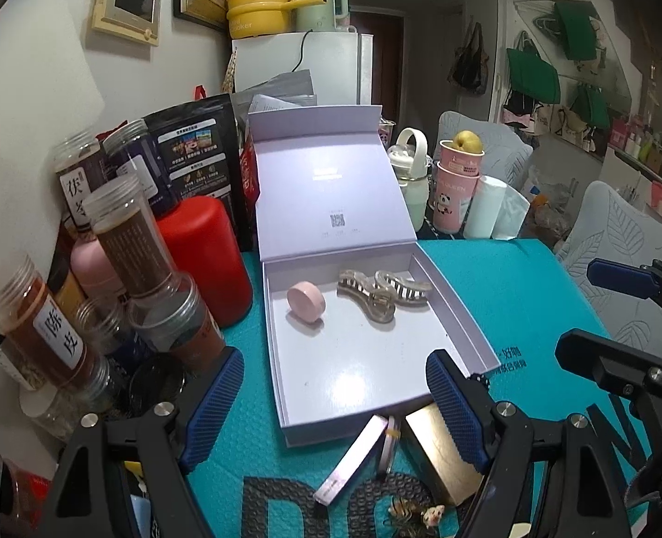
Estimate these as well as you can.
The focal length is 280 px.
Tell me if the surface at x=463, y=149 is beyond 0.2 m from the camera. yes
What's the distance from my viewpoint to the surface at x=267, y=264 in m? No need to be exact. Just the number. 0.37
hey which is further back, the surface at x=467, y=207 or the surface at x=263, y=133 surface at x=467, y=207
what depth is the surface at x=465, y=358 at
(Unit: m) No need to be exact. Just the number. 0.30
How far is the surface at x=170, y=462 from where the picture was taken in m? No need to be exact. Just the number. 0.05
